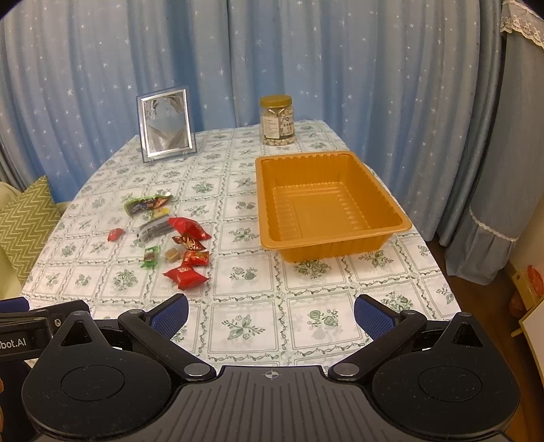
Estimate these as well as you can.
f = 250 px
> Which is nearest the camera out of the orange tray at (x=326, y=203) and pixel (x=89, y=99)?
The orange tray at (x=326, y=203).
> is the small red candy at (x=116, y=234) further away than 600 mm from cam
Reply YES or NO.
NO.
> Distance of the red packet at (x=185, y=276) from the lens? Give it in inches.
13.3 in.
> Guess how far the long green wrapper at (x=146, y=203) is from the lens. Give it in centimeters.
50.3 cm.
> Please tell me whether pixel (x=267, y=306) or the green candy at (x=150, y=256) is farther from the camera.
The green candy at (x=150, y=256).
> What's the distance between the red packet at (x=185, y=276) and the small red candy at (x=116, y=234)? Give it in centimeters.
23.1 cm.
